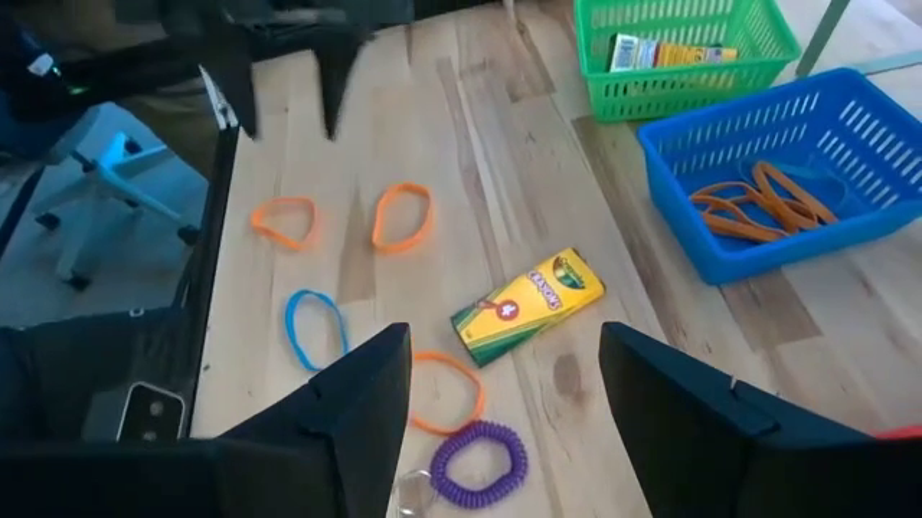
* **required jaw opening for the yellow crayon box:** 3.9 centimeters
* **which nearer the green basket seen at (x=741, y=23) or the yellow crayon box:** the yellow crayon box
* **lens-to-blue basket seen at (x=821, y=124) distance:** 33.1 centimeters
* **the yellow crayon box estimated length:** 9.6 centimeters
